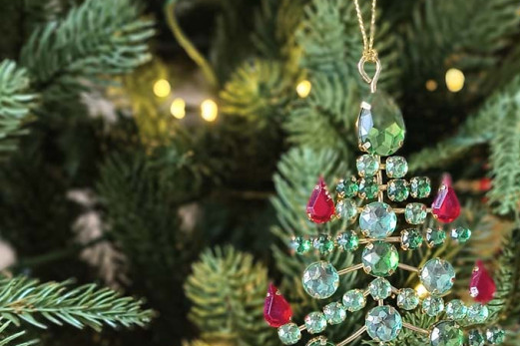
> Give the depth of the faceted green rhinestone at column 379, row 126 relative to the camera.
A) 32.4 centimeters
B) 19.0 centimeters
A
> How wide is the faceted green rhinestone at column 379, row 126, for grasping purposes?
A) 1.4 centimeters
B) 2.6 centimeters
A
